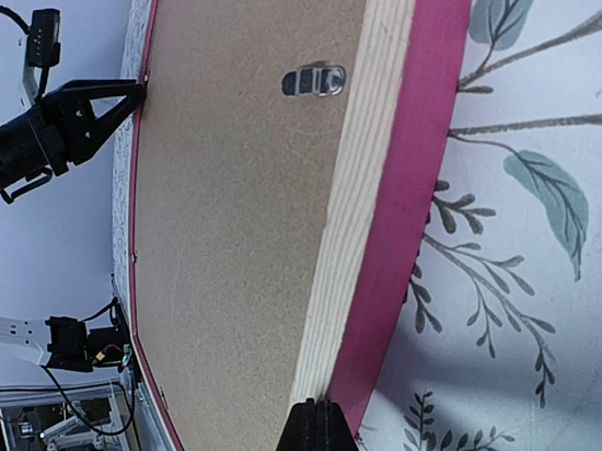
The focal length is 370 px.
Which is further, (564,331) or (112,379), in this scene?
(112,379)

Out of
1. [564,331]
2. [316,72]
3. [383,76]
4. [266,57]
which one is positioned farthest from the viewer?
[266,57]

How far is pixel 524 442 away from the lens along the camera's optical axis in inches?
2.45

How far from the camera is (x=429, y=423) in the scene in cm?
8.5

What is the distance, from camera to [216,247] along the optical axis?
0.184m

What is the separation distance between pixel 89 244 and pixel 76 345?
27.3 centimetres

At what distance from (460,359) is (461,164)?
4.5 centimetres

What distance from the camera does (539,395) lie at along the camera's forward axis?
0.061 metres

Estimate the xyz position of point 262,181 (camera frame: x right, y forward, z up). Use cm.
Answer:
(-1.5, 14.3, 1.7)

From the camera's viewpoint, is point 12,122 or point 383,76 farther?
point 12,122

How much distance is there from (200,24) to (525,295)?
224 millimetres

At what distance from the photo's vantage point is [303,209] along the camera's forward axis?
0.119 metres

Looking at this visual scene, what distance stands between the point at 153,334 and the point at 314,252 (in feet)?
0.917

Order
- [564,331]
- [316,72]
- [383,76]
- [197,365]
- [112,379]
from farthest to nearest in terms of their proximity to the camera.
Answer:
[112,379], [197,365], [316,72], [383,76], [564,331]

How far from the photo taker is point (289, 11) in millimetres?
124

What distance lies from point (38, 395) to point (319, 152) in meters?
0.956

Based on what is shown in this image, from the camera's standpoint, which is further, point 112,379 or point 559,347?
point 112,379

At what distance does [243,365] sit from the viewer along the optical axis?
0.532 feet

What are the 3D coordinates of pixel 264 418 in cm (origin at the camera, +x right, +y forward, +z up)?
(-1.6, 14.8, -8.4)

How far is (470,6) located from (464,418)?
0.322 ft

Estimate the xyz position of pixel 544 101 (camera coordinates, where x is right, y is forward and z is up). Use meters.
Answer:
(0.047, 0.059, 0.024)

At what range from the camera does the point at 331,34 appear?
10.7 cm

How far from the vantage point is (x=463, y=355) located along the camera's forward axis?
3.05 inches
